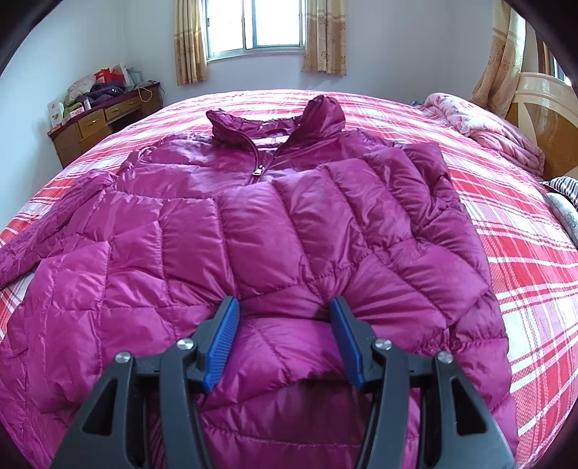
<question>Estimate how far the jacket at <252, 234> lies from the point at <404, 207> in the physical scene. No need to be exact.</question>
<answer>I get 5 inches.</answer>
<question>Which sits in front relative to the camera, the point at <345, 169> or the point at <348, 333>?</question>
<answer>The point at <348, 333> is the nearer one.</answer>
<question>how far past the point at <467, 304> is the point at <113, 194>, depth-wise
No need to be exact.</question>
<answer>The point at <113, 194> is farther by 3 inches.</answer>
<question>Is the jacket at <252, 234> nearer the camera than the point at <402, 106>, or is it the reverse?</question>
<answer>That would be the jacket at <252, 234>.</answer>
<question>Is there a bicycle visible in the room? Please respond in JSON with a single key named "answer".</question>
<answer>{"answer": "no"}</answer>
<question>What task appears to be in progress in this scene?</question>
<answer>Folding or handling a garment</answer>
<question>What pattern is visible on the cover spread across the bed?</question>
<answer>The bed cover has a pattern of red and white stripes.</answer>
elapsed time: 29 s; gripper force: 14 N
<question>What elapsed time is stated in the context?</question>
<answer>29 seconds</answer>
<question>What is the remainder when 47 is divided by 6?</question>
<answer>The remainder when 47 is divided by 6 is 5.</answer>
